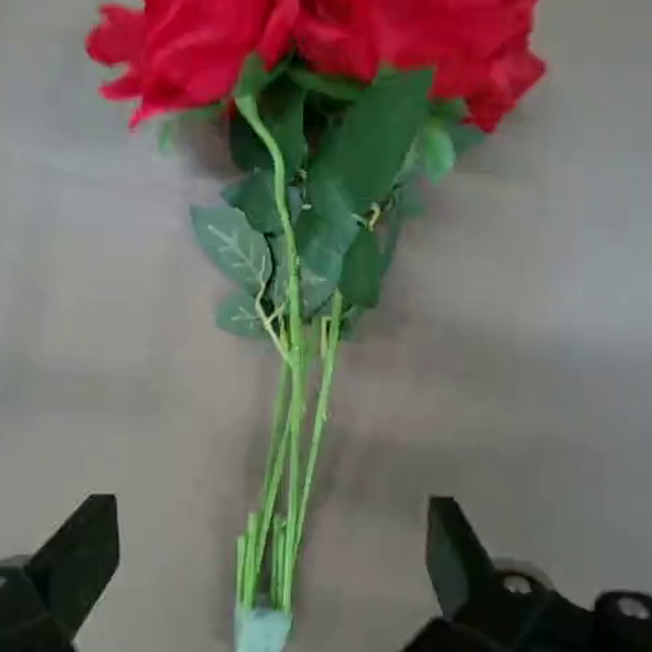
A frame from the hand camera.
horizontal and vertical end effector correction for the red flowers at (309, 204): Right: 9 mm, then up: 99 mm.
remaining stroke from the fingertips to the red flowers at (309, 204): 106 mm.
